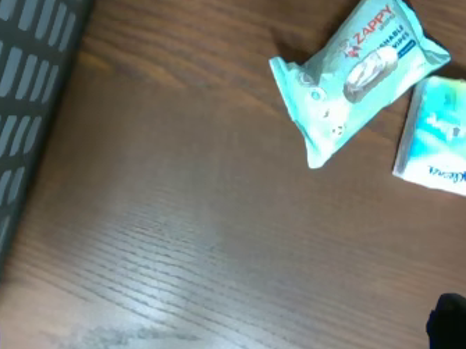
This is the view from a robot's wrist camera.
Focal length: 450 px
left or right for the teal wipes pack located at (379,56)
Right
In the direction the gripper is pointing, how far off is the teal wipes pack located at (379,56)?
0.226 m
